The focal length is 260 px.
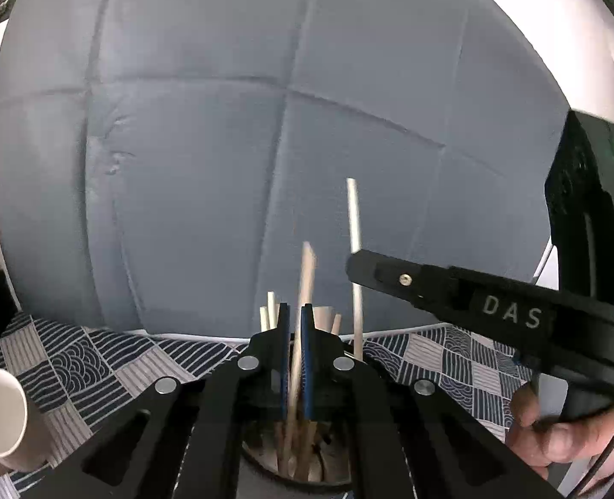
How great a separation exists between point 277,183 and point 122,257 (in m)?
0.19

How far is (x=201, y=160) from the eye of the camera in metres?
0.22

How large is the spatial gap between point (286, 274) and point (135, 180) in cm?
19.9

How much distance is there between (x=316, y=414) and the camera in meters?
0.07

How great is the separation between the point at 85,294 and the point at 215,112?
10.76 inches

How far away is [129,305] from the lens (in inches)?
10.68

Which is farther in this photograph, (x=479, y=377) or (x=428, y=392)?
(x=479, y=377)

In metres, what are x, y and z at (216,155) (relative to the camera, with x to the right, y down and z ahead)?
(-0.083, -0.087, 0.223)

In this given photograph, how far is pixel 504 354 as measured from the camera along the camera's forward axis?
1.452 feet

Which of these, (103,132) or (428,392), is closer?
(428,392)

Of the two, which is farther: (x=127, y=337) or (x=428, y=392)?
(x=127, y=337)

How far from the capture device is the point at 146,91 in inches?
6.84

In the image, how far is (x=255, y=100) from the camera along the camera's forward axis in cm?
20.8

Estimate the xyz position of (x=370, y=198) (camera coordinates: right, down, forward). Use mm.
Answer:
(72, -58, 290)

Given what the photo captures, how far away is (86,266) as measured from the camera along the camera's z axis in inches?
9.10

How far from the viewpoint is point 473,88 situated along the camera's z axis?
25.8 cm

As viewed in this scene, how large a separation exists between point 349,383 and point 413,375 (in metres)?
0.36
